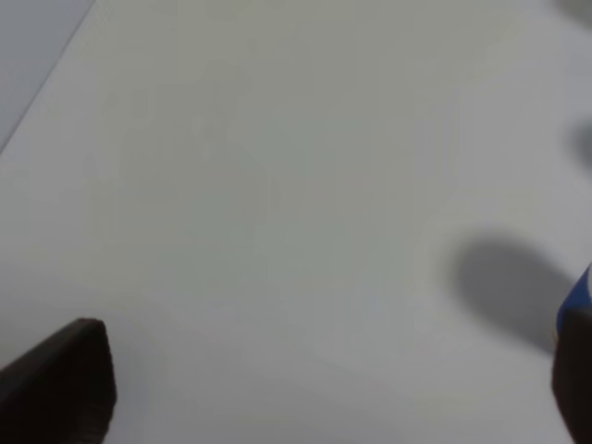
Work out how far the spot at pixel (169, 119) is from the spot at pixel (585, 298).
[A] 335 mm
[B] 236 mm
[A]

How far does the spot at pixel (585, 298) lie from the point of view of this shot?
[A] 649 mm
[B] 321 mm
[B]

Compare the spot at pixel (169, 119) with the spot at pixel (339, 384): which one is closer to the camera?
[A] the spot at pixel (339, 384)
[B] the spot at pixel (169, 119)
[A]

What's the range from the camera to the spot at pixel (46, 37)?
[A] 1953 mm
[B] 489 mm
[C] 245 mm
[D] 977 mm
[B]

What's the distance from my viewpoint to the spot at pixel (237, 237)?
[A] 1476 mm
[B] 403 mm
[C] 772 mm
[B]

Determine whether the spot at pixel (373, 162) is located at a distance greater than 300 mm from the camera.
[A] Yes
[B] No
[A]

